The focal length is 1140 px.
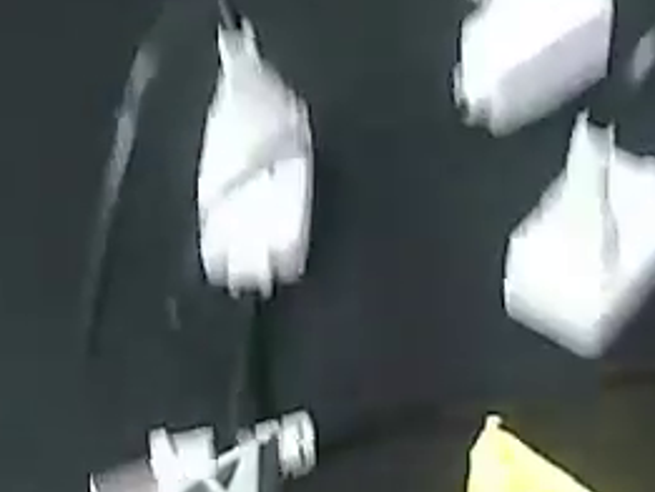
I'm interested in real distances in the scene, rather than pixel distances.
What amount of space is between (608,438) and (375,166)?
104mm

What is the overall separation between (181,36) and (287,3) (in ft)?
0.12

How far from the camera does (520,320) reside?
0.954ft

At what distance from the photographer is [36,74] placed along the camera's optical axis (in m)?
0.36

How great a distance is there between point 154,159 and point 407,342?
0.10m

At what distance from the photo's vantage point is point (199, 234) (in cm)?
31.6

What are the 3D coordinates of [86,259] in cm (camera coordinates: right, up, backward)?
(-6.6, -0.4, -31.3)

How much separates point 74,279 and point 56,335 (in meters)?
0.02

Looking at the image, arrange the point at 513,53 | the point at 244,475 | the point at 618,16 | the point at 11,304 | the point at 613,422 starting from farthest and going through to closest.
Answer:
the point at 618,16, the point at 513,53, the point at 11,304, the point at 613,422, the point at 244,475

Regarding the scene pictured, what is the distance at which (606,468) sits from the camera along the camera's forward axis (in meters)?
0.26

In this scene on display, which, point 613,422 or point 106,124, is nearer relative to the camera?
point 613,422

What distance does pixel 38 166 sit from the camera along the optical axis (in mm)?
337

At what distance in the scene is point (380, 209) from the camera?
1.039ft

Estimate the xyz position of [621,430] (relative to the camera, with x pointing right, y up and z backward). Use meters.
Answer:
(0.070, -0.044, -0.269)

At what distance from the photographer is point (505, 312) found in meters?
0.29

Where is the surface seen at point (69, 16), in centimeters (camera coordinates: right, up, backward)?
(-8.6, 7.6, -38.0)

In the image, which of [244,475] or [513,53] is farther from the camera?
[513,53]

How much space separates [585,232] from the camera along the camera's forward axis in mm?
272

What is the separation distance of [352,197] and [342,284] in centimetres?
3.1

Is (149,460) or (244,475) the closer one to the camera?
(244,475)

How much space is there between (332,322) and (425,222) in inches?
1.63

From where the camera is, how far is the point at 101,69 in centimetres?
36.2

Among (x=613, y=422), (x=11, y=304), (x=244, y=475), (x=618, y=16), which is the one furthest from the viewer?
(x=618, y=16)
